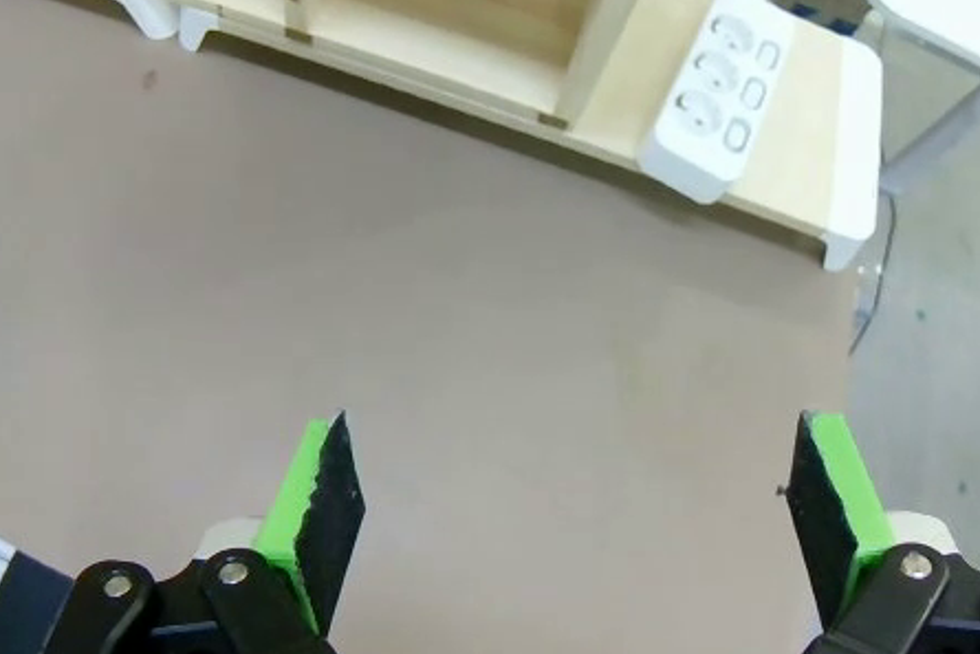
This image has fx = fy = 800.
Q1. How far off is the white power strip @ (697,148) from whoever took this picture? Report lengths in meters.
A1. Looks like 0.531m.

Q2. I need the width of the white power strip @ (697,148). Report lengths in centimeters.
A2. 6.9cm, roughly.

